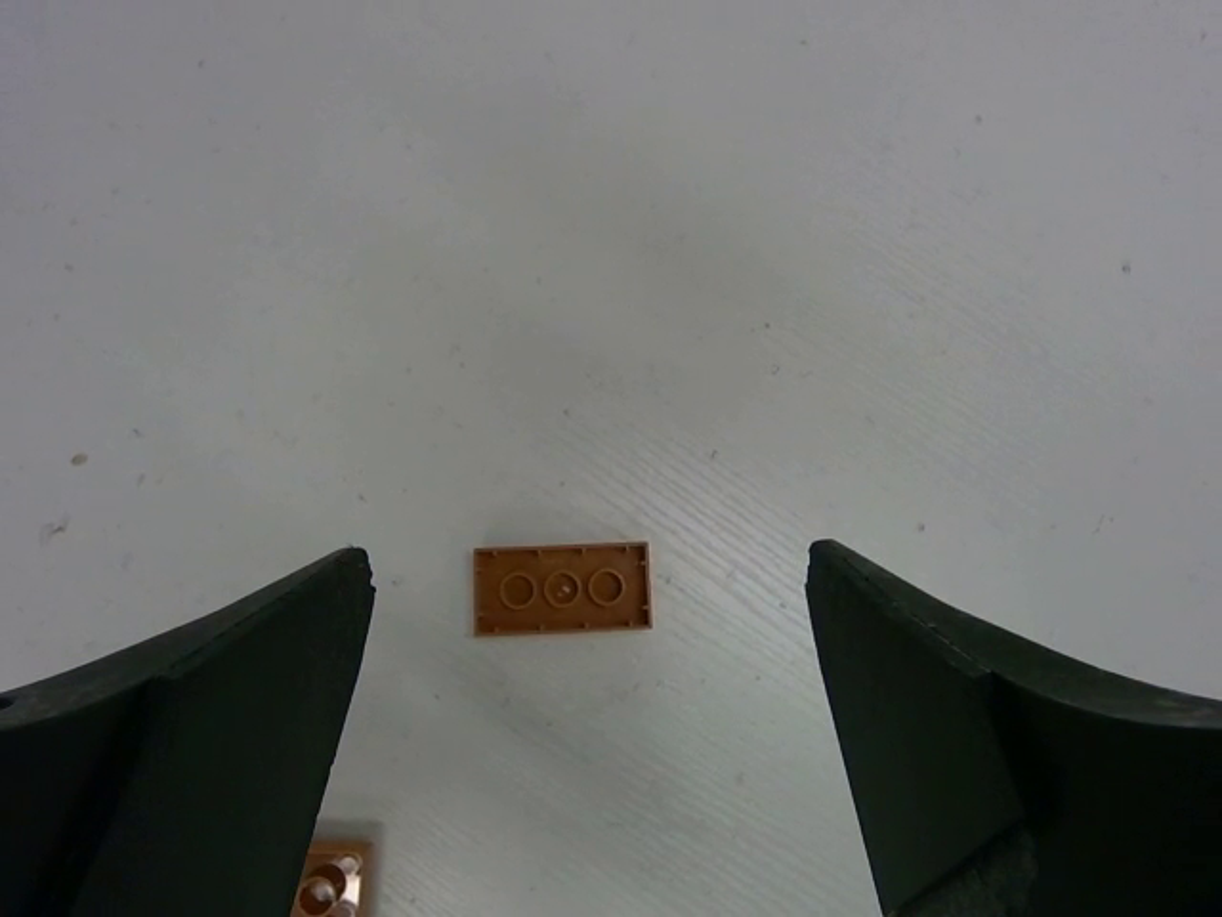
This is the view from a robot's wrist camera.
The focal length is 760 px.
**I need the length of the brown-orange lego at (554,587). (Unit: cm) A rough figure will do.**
6cm

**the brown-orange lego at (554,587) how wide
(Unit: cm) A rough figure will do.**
3cm

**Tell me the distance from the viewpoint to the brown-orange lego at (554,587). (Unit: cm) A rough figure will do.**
28cm

